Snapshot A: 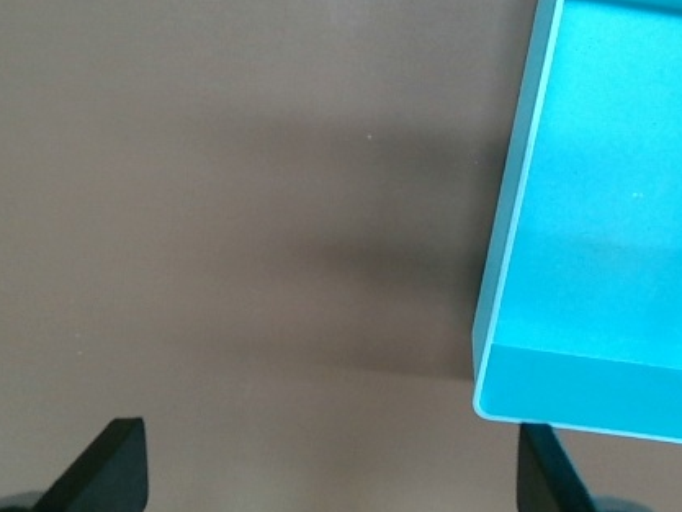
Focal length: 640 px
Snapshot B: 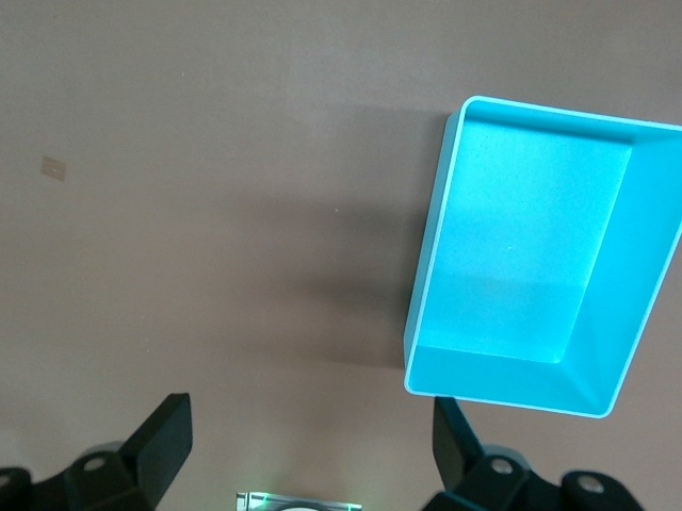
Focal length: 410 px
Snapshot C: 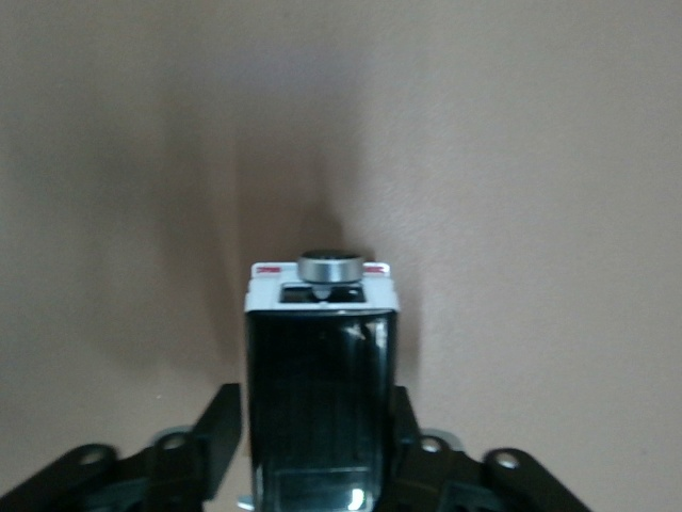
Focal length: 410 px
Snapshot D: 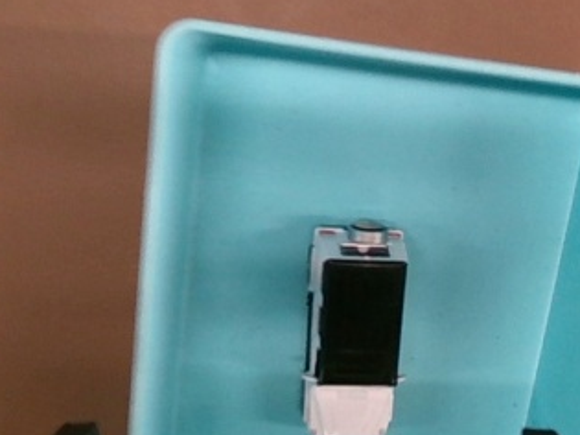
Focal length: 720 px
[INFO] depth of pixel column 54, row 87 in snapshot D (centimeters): 38.6
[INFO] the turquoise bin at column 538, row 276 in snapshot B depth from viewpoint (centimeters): 52.5
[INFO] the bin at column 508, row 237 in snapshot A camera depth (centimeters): 42.7
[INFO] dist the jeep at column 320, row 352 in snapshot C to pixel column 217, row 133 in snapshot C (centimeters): 9.0
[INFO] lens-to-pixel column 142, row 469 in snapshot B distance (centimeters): 11.4
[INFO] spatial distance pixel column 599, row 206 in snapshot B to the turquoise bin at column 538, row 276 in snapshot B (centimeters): 10.9
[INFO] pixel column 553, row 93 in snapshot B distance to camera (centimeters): 46.4
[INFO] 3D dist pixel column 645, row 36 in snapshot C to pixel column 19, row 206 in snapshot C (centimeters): 24.6
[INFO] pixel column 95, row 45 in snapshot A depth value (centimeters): 49.6
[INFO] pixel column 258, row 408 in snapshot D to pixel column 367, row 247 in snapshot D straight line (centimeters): 13.4
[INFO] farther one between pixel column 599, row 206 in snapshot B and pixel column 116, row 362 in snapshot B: pixel column 116, row 362 in snapshot B
